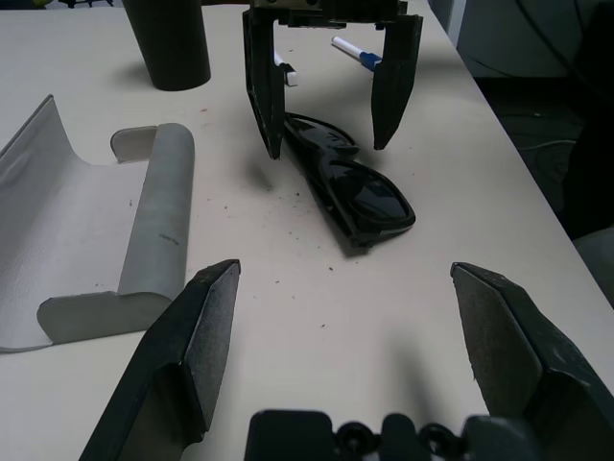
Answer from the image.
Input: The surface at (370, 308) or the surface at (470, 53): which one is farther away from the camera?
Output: surface at (470, 53)
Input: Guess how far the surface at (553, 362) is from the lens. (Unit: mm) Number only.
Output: 72
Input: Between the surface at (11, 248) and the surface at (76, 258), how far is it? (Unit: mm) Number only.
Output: 29
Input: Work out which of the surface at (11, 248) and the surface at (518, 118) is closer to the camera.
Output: surface at (11, 248)
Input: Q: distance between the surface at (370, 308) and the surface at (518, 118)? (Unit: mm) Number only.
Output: 1783
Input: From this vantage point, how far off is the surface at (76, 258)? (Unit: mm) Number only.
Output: 198
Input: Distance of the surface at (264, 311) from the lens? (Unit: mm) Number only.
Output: 172
